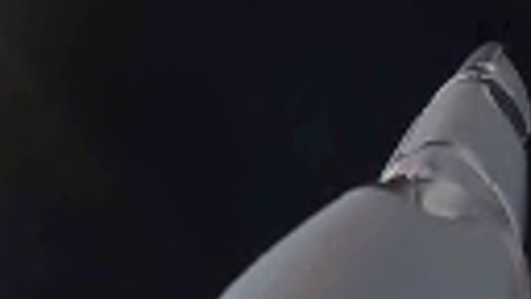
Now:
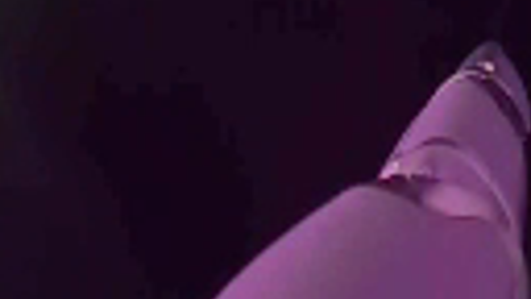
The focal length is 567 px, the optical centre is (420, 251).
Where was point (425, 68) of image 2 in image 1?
[444, 38]
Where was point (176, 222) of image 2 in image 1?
[201, 197]
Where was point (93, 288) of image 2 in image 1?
[119, 265]
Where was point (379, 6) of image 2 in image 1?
out of view
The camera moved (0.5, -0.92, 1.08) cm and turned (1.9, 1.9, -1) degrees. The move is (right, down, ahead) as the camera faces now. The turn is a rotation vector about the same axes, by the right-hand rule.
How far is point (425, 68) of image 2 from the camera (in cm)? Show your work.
In image 1: (444, 38)
Lens distortion: too large to triangulate
Depth: about 64.5 cm
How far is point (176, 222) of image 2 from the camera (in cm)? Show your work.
In image 1: (201, 197)
Lens distortion: too large to triangulate
Depth: about 69.9 cm
